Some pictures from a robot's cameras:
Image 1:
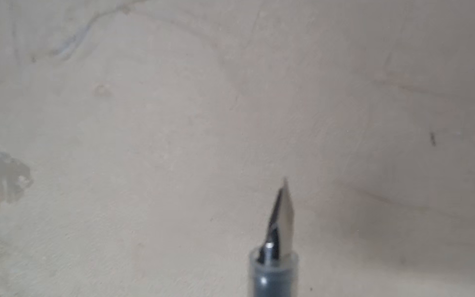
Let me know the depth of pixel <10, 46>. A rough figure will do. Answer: 8 inches
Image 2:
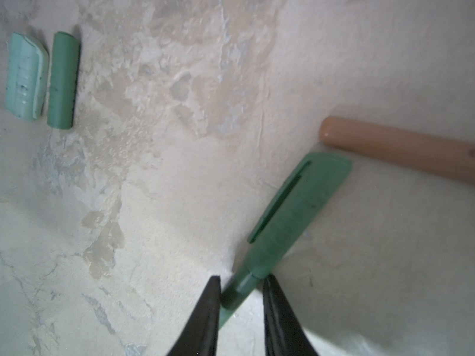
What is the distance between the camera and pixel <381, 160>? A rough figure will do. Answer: 3 inches
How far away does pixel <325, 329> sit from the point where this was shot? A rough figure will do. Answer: 3 inches
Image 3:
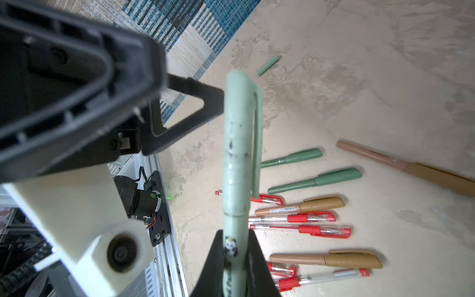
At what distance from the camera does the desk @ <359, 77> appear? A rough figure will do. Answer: 11 inches
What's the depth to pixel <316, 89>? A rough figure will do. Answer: 12 inches
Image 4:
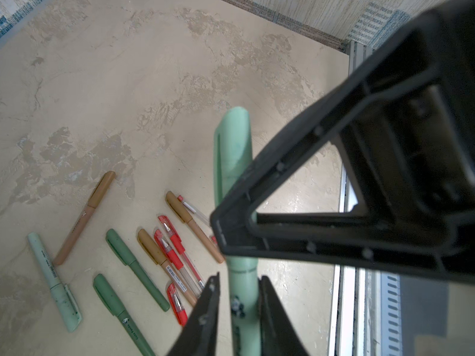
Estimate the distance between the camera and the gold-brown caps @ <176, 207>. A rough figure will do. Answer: 13 inches
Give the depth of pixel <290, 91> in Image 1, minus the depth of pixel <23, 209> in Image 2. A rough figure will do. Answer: -2 inches
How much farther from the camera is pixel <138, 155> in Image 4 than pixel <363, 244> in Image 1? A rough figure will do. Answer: 9 inches
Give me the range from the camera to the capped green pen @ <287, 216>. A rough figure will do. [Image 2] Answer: 3 inches
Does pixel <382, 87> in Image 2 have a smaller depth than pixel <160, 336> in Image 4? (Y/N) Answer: Y
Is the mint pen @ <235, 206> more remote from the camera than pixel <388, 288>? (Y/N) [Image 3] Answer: N
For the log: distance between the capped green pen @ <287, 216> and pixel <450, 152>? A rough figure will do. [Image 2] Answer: 2 inches
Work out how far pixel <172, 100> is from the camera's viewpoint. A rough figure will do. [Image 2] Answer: 4 inches
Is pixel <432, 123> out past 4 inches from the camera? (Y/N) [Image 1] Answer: Y
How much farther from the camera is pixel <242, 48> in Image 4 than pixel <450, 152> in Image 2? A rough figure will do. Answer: 17 inches
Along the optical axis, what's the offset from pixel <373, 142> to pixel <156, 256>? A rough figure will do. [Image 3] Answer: 7 inches
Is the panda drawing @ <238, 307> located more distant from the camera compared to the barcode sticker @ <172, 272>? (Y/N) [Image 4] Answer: N
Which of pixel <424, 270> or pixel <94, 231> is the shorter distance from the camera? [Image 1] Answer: pixel <424, 270>
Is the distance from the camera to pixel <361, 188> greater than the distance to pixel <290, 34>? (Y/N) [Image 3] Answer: N
